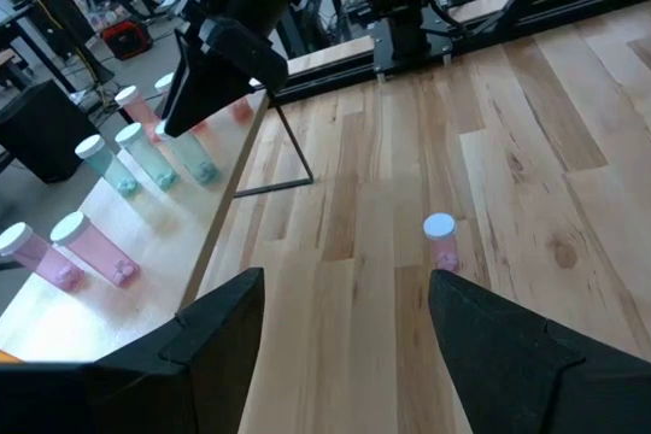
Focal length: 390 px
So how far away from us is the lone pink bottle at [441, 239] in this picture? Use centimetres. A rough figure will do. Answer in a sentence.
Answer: The depth of the lone pink bottle at [441, 239] is 34 cm.
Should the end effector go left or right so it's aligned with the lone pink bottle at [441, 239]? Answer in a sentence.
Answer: Relative to the gripper, the lone pink bottle at [441, 239] is on the right.
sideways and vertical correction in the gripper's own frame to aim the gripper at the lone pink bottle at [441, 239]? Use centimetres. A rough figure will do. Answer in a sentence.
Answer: The sideways and vertical offset from the gripper's axis to the lone pink bottle at [441, 239] is 10 cm right and 8 cm down.
